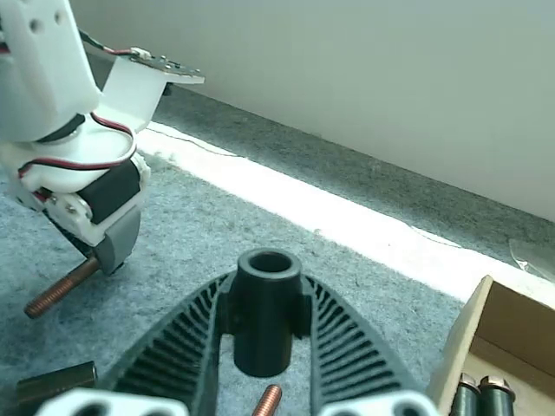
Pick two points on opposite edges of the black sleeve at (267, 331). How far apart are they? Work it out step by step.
True size ≈ 4.1 cm
Opposite edges: (267, 249), (267, 377)
Apparent size = 377 - 249 = 128 px
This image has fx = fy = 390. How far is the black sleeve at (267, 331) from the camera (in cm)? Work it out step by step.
Distance from the camera = focal length × true size / apparent size = 390 × 4.1 / 128 = 12.5 cm
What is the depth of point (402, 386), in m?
0.08
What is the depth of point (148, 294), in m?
0.26
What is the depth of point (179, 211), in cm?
33.8
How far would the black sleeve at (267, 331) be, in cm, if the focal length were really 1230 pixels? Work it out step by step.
Distance from the camera = focal length × true size / apparent size = 1230 × 4.1 / 128 = 39.4 cm
